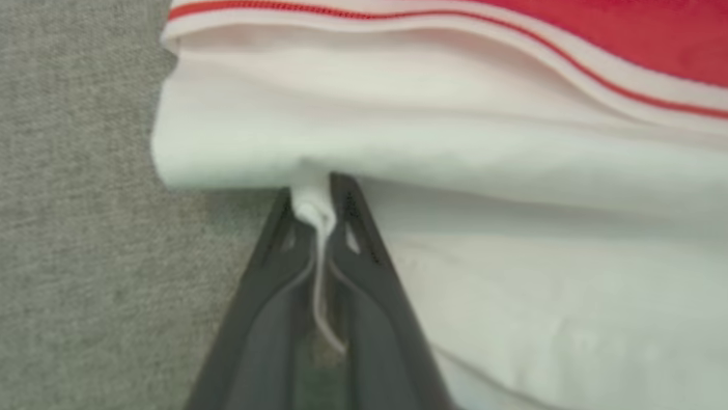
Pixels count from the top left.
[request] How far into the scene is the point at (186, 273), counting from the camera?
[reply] ~90 mm
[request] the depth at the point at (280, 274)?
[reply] ~76 mm
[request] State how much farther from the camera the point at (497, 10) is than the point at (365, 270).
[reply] ~23 mm
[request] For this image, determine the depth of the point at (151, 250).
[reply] ~91 mm
